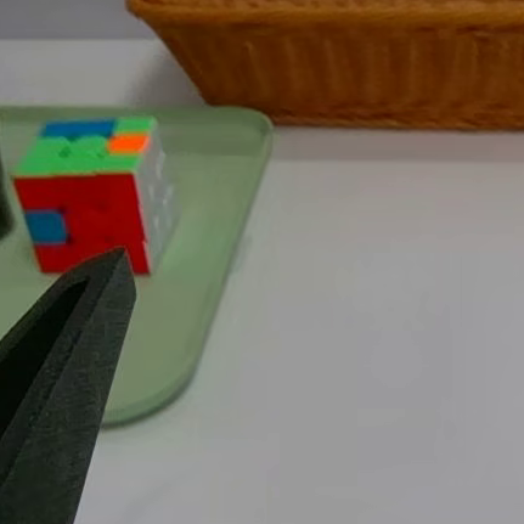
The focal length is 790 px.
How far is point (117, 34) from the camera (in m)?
0.65
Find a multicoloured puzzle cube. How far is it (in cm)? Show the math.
Location: (90, 178)
Edge pixels: (21, 203), (172, 192)
Apparent size = sqrt((172 - 21)**2 + (203 - 192)**2) = 151 px
Actual size ~ 7.1 cm
Depth = focal length * actual size / apparent size = 790 * 7.1 / 151 = 37.1 cm
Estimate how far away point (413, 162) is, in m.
0.47
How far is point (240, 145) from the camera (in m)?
0.48
